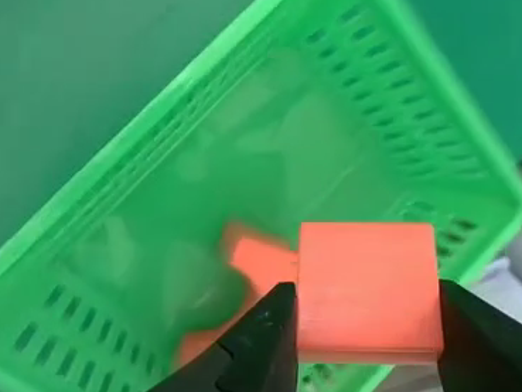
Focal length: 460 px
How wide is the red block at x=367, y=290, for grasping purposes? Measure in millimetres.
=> ~29 millimetres
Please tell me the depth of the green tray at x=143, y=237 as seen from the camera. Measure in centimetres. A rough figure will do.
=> ~17 centimetres
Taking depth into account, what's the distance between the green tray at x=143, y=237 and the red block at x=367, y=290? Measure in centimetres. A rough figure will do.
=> ~11 centimetres
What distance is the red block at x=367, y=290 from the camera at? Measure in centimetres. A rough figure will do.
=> ~10 centimetres
